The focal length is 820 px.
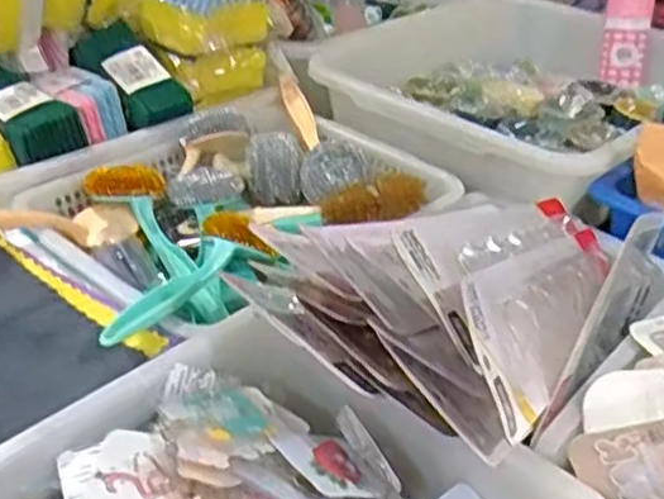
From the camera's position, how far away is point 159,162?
90.7 centimetres

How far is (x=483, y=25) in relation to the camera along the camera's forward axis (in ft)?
4.209

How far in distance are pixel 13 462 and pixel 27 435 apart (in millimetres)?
21

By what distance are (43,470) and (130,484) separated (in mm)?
57

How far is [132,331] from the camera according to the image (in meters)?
0.610

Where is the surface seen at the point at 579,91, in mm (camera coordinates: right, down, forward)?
(347, -220, 1158)

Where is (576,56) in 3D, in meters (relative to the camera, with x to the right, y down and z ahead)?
(0.393, -0.310, 1.334)

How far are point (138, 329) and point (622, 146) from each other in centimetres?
53.4

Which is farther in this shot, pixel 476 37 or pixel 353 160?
pixel 476 37

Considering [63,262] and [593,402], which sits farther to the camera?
[63,262]

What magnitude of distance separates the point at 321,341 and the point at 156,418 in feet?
0.439

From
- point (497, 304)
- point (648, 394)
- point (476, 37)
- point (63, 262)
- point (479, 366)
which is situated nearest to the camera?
point (479, 366)

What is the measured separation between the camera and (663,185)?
2.677 feet

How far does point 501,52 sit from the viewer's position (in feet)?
4.317

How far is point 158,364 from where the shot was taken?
0.595 metres

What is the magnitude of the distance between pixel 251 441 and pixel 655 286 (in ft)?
1.345

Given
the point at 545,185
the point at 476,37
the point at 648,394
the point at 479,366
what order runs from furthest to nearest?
the point at 476,37, the point at 545,185, the point at 648,394, the point at 479,366

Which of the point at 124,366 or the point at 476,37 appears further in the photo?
the point at 476,37

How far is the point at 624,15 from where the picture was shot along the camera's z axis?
3.962 feet

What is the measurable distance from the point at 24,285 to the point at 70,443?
7.47 inches

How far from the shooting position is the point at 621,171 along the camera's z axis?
0.868 metres

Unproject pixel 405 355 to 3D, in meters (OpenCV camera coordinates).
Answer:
(0.047, 0.067, 0.516)

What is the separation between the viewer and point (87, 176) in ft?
2.714
